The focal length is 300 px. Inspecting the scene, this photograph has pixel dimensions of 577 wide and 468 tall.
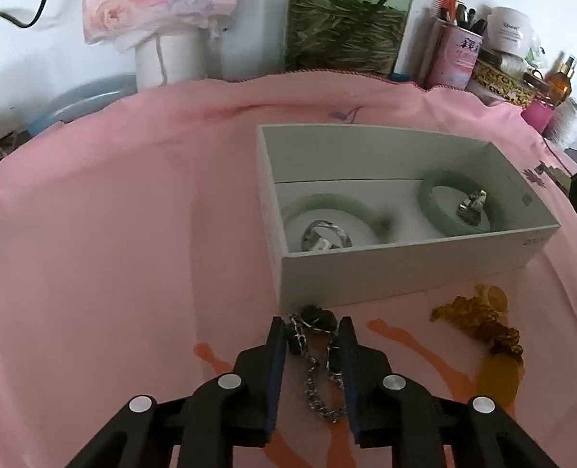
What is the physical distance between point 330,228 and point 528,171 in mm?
277

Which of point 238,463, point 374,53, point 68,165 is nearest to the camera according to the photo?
point 238,463

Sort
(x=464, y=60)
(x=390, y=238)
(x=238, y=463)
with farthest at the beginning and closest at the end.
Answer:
(x=464, y=60) → (x=390, y=238) → (x=238, y=463)

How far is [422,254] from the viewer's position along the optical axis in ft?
0.39

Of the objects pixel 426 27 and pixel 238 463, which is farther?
pixel 426 27

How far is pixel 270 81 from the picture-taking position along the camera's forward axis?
21.9 cm

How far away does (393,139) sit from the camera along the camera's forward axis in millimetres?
183

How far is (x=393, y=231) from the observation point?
177 mm

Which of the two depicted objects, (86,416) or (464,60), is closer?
(86,416)

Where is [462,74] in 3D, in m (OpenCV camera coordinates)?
(0.212, -0.206, 0.284)

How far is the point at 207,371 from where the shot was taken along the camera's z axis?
0.389 ft

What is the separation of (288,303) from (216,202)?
0.09 m

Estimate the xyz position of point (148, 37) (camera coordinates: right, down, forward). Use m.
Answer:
(-0.118, -0.162, 0.183)

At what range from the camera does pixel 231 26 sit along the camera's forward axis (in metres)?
0.27

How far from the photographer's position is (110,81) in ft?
0.90

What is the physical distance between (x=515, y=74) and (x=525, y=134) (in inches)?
3.35

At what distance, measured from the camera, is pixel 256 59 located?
311 mm

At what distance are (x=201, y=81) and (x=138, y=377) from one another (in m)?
0.22

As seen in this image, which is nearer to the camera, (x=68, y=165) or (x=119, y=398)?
(x=119, y=398)

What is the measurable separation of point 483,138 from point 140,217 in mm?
363

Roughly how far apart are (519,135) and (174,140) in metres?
0.41

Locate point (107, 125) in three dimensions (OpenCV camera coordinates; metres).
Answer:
(-0.158, -0.095, 0.210)

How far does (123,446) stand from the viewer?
0.169 ft
